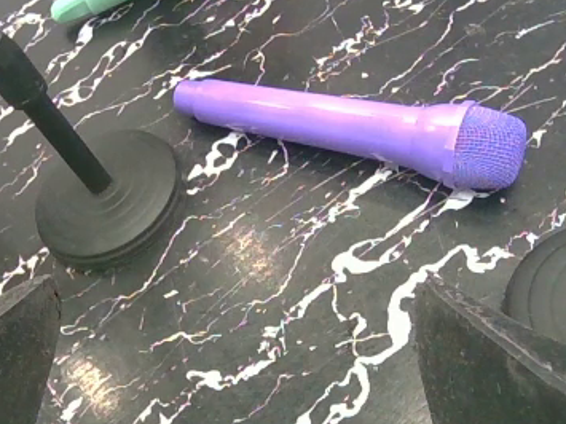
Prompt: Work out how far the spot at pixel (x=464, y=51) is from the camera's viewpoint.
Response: Approximately 17.0 in.

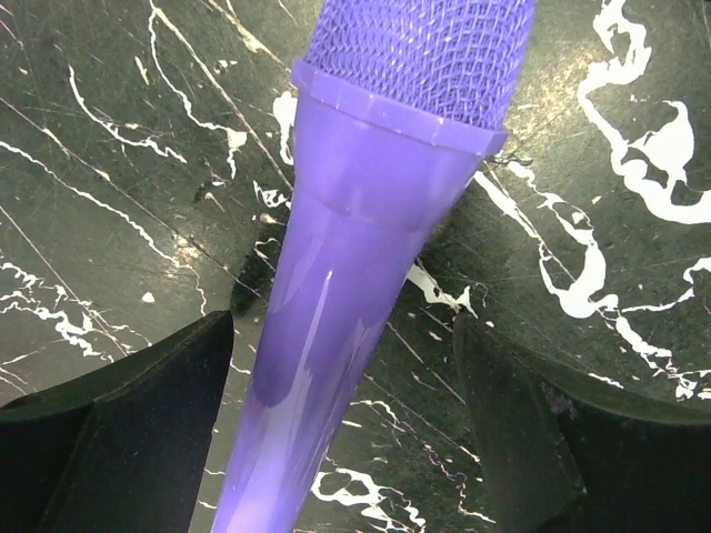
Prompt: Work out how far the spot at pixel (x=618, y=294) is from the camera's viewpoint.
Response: Approximately 5.6 in.

